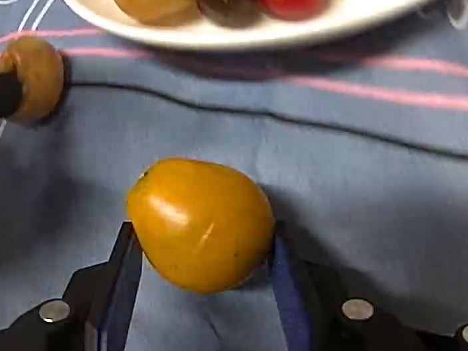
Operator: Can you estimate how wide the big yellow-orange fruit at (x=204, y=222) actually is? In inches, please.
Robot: 1.6 inches
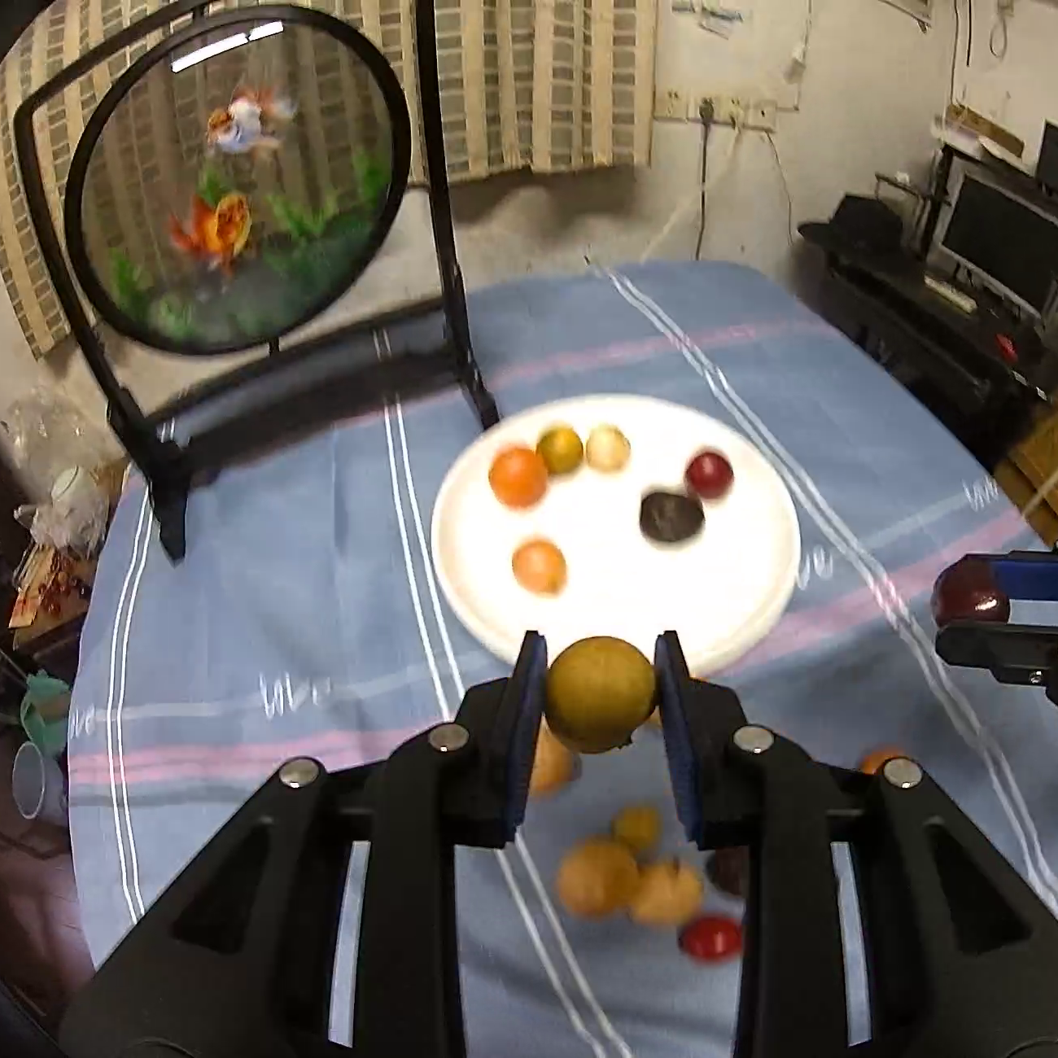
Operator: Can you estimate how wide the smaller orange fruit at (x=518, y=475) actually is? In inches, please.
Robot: 1.7 inches
